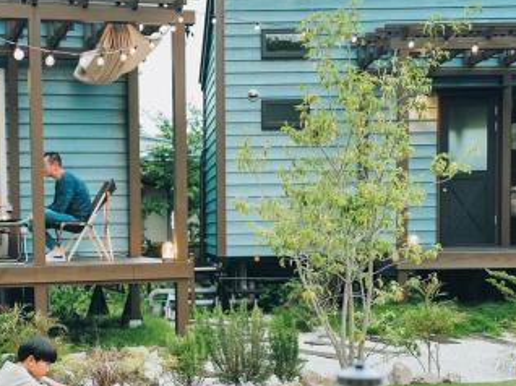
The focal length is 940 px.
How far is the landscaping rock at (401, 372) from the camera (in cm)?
782.8
